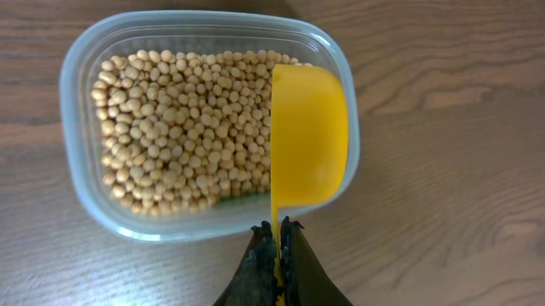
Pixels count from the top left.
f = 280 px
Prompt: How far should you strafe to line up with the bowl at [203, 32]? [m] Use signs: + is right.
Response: -0.038

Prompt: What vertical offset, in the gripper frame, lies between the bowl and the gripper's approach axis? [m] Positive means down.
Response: -0.068

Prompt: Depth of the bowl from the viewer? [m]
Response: 0.154

